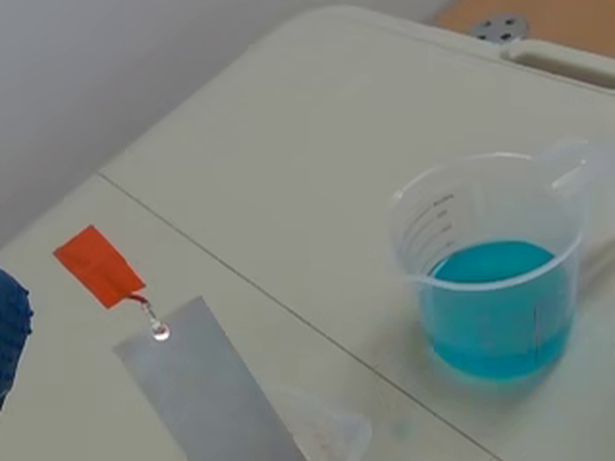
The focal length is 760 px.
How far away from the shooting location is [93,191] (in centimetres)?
62.4

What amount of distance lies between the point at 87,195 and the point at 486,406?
1.253 feet

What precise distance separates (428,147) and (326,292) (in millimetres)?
137

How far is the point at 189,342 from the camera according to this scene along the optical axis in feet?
1.03

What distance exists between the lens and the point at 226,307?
485 millimetres

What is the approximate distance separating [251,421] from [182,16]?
57.8 cm

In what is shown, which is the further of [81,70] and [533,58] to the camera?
[81,70]

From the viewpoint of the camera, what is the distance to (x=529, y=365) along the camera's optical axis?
38.4cm

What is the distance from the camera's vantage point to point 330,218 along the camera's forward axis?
0.52 metres

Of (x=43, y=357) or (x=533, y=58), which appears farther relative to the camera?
(x=533, y=58)

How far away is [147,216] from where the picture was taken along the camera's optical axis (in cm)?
57.8

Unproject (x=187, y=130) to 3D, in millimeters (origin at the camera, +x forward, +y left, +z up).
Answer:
(643, 102, 84)

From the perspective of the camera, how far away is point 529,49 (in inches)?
23.70

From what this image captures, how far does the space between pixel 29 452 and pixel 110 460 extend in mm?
61

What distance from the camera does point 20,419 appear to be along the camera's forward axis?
0.47 metres

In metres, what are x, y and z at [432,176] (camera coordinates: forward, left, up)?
(0.398, -0.064, 0.027)

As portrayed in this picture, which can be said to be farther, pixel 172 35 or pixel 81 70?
pixel 172 35

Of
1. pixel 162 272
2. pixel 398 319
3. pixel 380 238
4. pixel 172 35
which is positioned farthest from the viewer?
pixel 172 35

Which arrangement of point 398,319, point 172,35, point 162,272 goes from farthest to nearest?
point 172,35
point 162,272
point 398,319

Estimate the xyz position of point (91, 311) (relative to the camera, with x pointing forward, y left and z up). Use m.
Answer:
(0.524, 0.152, -0.057)

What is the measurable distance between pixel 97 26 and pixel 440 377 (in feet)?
1.70

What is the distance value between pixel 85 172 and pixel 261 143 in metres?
0.27

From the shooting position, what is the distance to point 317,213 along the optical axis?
522mm
